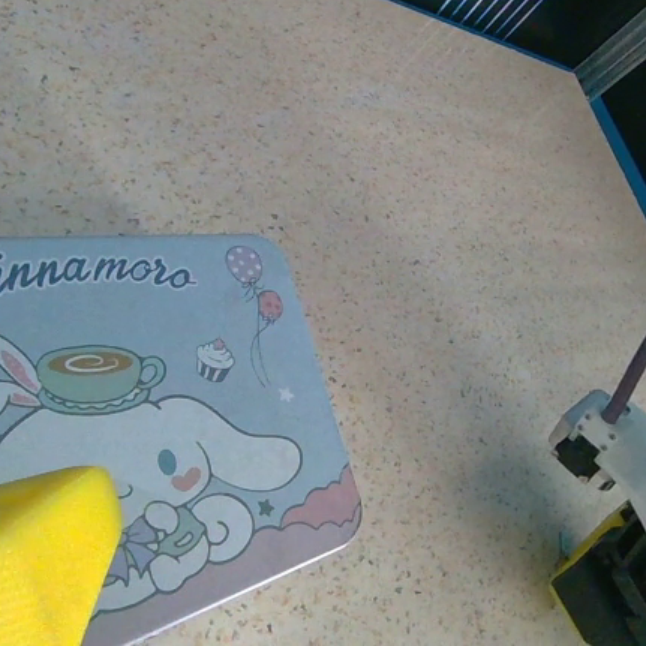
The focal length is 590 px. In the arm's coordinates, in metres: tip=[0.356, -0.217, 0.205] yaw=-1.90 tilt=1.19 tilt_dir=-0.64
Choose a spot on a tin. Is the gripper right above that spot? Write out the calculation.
Tin: pixel (99, 361)
Going straight down, the gripper lands at: (165, 581)
Gap right in the image ≈ -0.037 m
Gap up in the image ≈ 0.060 m
Image right, in the arm's axes = (cos(yaw), sin(yaw)) = (cos(-1.90), sin(-1.90)) = (-0.323, -0.946)
Image up, in the arm's axes = (-sin(yaw), cos(yaw)) = (0.946, -0.323)
Move = gap right × image right + gap up × image up = -0.037 × (-0.323, -0.946) + 0.060 × (0.946, -0.323) = (0.069, 0.016) m
Target = tip + move = (0.356, -0.217) + (0.069, 0.016) = (0.425, -0.201) m
Distance to move = √(0.069² + 0.016²) = 0.071 m
Lined up (within 0.02 m)? 0.071 ≥ 0.02, so no
